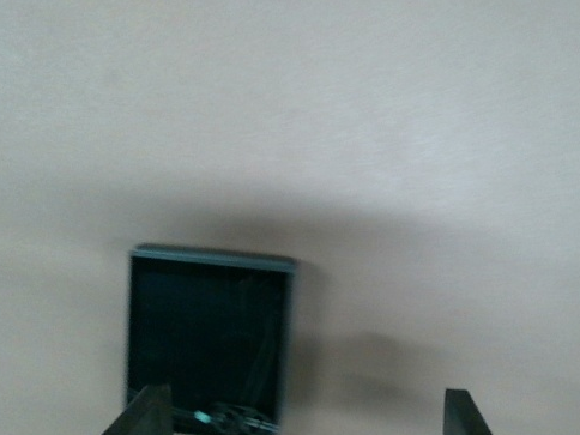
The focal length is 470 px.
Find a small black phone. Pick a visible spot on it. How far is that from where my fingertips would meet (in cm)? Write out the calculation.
Where the fingertips would meet: at (311, 398), depth ≈ 16.4 cm
Small black phone: at (210, 310), depth ≈ 19.9 cm
Forward = object depth - fingertip depth = 19.9 - 16.4 = 3.5 cm
Right of the fingertips ≈ -4.6 cm
Down from the fingertips ≈ -2.5 cm
Total distance = √(forward² + right² + down²) = √(3.5² + (-4.6)² + (-2.5)²) = 6.3 cm
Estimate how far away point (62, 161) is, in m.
0.212
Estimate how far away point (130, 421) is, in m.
0.125
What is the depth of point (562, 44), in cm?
20.3
